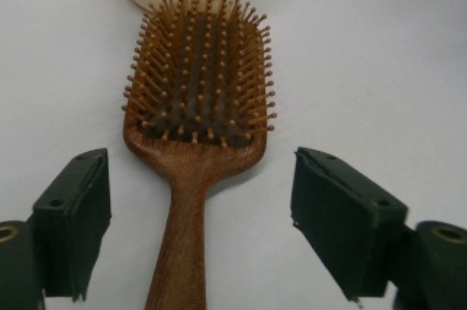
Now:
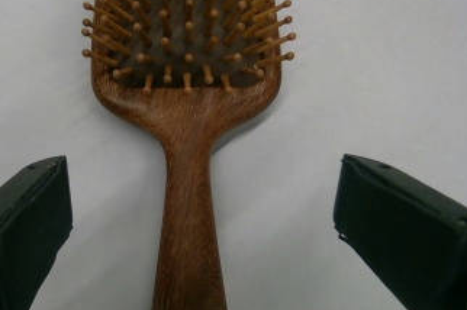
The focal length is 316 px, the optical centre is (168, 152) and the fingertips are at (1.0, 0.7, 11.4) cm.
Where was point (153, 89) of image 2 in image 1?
[168, 139]
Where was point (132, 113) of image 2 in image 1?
[150, 156]
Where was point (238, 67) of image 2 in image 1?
[233, 132]
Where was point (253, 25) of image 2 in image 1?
[246, 104]
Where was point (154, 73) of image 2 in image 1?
[171, 128]
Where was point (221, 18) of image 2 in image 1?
[223, 96]
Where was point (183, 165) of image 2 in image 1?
[184, 198]
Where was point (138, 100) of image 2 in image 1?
[156, 148]
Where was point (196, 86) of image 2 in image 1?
[201, 142]
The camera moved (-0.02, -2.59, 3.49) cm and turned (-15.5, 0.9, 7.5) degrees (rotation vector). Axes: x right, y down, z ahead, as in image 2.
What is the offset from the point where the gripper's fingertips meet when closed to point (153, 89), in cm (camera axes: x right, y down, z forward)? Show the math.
Same point in image 1: (168, 139)
Lens distortion: small
Corrected for the turn = (168, 139) rotated by (15.5, -0.9, -7.5) degrees = (155, 51)
Disparity in y = 51 - 89 = -38 px
Pixels from centre = 51 - 152 = -101 px
Depth = (focal length * move down - pixels from centre * move ahead) / disparity = (316 * (-2.59) - (-101) * 3.49) / (-38) = (-818.44 - (-352.49)) / (-38) = -465.95 / (-38) = 12.3 cm
Right of the camera = (x - centre x) * depth / focal length = (153 - 168) * 12.3 / 316 = -0.6 cm
Down from the camera = (y - centre y) * depth / focal length = (89 - 152) * 12.3 / 316 = -2.5 cm
Offset = (right, down, depth) - fingertips = (-0.6, -2.5, 12.3) - (1.0, 0.7, 11.4) = (-1.6, -3.2, 0.9) cm
Between the fingers? no
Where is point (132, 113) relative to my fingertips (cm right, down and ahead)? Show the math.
Same point in image 1: (150, 156)
Lens distortion: small
Corrected for the turn = (150, 156) rotated by (15.5, -0.9, -7.5) degrees = (139, 72)
Disparity in y = 72 - 113 = -41 px
Pixels from centre = 72 - 152 = -80 px
Depth = (focal length * move down - pixels from centre * move ahead) / disparity = (316 * (-2.59) - (-80) * 3.49) / (-41) = (-818.44 - (-279.2)) / (-41) = -539.24 / (-41) = 13.2 cm
Right of the camera = (x - centre x) * depth / focal length = (132 - 168) * 13.2 / 316 = -1.5 cm
Down from the camera = (y - centre y) * depth / focal length = (113 - 152) * 13.2 / 316 = -1.6 cm
Offset = (right, down, depth) - fingertips = (-1.5, -1.6, 13.2) - (1.0, 0.7, 11.4) = (-2.5, -2.3, 1.8) cm
Between the fingers? no
